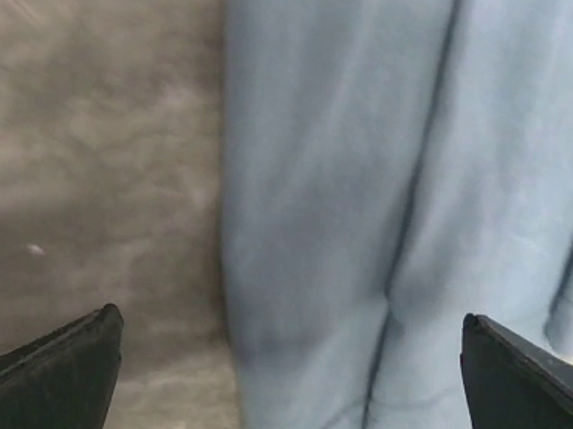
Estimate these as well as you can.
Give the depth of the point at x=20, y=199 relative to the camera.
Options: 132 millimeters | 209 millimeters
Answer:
132 millimeters
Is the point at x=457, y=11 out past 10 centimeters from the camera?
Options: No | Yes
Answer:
Yes
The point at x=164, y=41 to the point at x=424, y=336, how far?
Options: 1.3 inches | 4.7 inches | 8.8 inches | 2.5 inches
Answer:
4.7 inches
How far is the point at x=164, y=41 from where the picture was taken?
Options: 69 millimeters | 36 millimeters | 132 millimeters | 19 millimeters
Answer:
132 millimeters
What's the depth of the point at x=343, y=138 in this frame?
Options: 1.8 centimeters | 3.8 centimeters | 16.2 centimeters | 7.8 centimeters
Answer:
16.2 centimeters
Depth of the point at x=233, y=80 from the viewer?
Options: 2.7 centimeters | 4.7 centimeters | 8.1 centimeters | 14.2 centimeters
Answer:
14.2 centimeters
